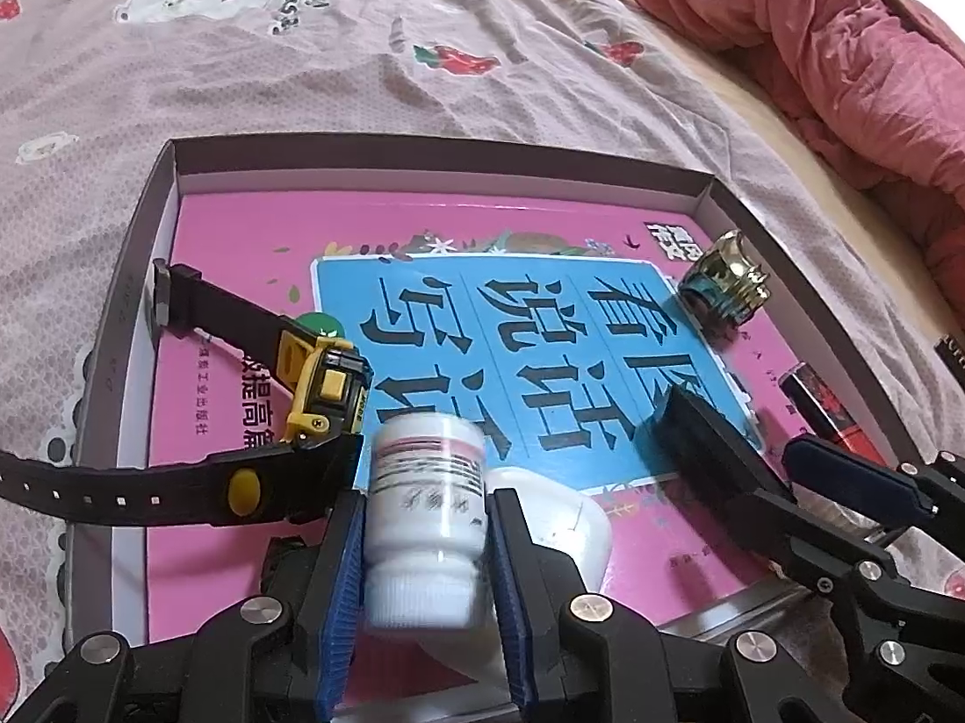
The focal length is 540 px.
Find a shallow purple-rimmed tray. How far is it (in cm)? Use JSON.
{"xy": [441, 151], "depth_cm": 24.3}
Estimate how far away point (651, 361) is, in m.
0.21
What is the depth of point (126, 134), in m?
0.24
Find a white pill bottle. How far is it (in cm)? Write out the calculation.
Location: (428, 467)
Edges: (366, 527), (487, 527)
Size in pixels = 487 - 366 = 121 px
Actual size ≈ 2.4 cm
Distance = focal length * actual size / size in pixels = 540 * 2.4 / 121 = 10.7 cm
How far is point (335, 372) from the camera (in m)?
0.12
